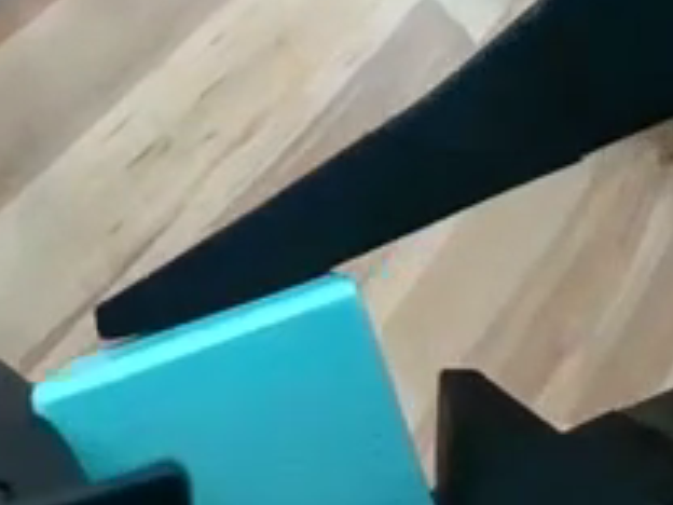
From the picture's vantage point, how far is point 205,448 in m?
0.092

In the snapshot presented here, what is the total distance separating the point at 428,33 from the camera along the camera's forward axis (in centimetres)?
46.6

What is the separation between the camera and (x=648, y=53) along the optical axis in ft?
0.337

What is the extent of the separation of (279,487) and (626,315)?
0.403 m

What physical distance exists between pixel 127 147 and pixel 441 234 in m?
0.136

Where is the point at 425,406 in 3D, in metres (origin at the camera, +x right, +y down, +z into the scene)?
(0.034, 0.060, 0.411)

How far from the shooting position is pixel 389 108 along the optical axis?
0.444m

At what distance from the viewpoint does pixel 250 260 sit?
0.106 meters

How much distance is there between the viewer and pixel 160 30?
0.403m

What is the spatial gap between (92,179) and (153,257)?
0.036 metres

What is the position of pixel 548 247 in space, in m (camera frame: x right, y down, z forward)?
(0.092, -0.002, 0.463)

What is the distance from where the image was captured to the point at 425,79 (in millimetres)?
457

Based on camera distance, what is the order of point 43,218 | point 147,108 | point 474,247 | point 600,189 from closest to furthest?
point 43,218 < point 147,108 < point 474,247 < point 600,189

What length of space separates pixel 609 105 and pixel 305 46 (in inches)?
13.35

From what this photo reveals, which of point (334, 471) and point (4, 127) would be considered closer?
point (334, 471)

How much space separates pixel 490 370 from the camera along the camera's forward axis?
0.431 metres

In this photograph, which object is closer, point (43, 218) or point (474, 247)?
point (43, 218)
